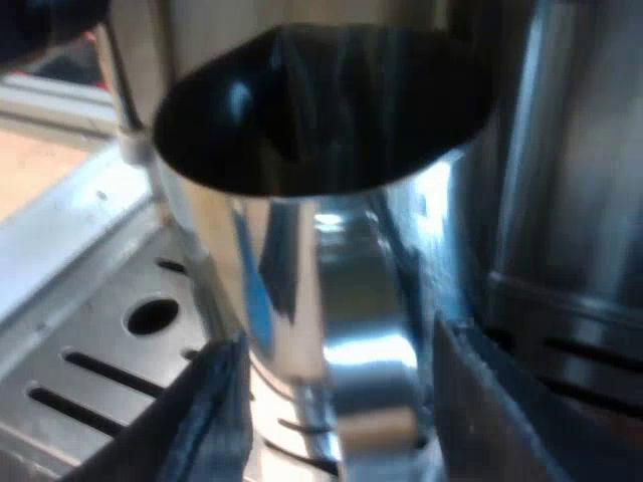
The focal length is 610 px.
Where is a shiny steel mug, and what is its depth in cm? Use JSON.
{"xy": [319, 151], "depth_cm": 19.8}
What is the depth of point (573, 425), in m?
0.08
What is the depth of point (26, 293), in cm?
24.4
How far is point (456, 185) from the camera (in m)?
0.13
